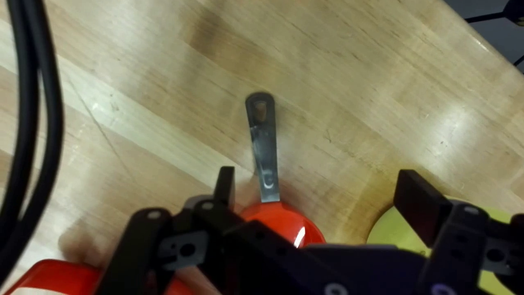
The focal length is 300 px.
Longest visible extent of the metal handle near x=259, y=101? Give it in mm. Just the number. 76
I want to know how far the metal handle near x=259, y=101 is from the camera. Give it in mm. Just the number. 212
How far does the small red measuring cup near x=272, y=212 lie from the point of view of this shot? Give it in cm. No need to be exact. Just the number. 20
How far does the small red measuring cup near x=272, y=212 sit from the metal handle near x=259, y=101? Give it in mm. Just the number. 77
